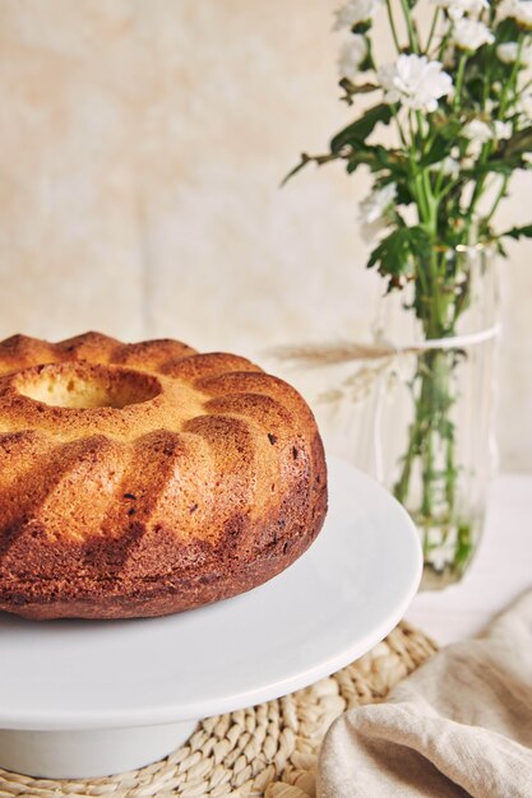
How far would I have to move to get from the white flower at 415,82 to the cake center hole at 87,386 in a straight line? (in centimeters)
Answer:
24.6 cm
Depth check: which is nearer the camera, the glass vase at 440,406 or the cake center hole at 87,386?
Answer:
the cake center hole
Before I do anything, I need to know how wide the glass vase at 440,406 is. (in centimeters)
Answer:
7.4 cm
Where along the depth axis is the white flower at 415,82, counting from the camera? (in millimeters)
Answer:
916 mm
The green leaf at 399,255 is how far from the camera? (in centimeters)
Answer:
94.7 cm
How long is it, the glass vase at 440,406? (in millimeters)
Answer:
209 mm
